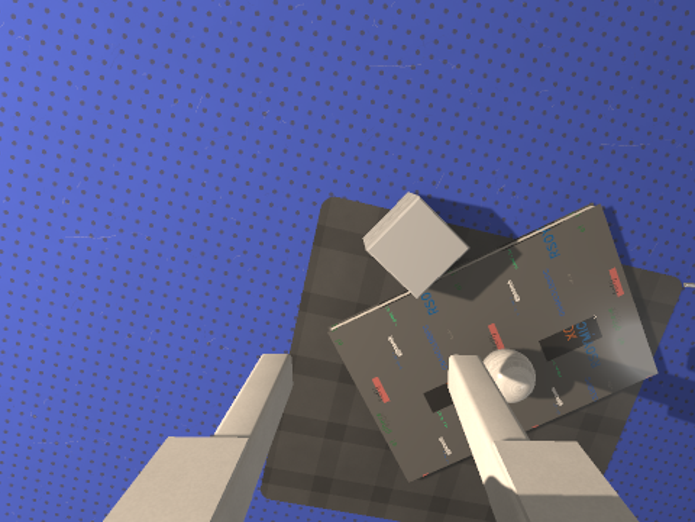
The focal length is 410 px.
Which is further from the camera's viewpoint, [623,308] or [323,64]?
[623,308]

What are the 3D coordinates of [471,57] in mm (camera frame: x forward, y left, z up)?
(286, -89, 145)

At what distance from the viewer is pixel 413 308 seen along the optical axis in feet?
1.034

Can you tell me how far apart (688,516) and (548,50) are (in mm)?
443

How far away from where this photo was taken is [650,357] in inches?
12.83

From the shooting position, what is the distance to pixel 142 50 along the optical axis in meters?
0.285

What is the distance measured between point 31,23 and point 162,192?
0.443 ft

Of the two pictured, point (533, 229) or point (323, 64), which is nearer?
point (323, 64)

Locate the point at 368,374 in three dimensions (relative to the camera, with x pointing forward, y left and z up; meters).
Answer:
(0.328, -0.018, -0.092)

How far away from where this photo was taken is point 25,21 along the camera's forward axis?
281mm

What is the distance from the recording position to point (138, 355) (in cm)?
33.5

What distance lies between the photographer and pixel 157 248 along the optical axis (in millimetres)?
316

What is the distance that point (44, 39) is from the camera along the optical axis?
0.283m

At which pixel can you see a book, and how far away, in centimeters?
(487, 309), 31.6 centimeters

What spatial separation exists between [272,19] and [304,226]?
0.473ft

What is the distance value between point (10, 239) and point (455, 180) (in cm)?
33.8

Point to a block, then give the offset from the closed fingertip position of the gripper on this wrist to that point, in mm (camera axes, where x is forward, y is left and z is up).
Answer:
[414,244], offset (87, -34, 59)

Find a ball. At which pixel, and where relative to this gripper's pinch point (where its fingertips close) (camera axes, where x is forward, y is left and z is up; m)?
(511, 373), offset (0.110, -0.109, -0.033)

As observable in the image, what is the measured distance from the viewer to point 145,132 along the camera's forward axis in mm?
297

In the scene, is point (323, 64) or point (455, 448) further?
point (455, 448)
